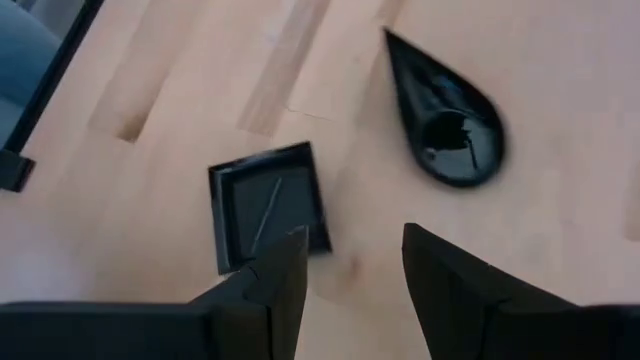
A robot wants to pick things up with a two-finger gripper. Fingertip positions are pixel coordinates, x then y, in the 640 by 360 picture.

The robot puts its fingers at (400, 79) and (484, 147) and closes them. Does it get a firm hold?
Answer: No

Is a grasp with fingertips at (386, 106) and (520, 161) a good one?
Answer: No

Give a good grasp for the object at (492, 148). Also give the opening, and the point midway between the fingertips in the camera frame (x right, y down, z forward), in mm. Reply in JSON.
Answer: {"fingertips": [[379, 129], [497, 86]], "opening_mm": 70, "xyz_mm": [67, -42, 185]}

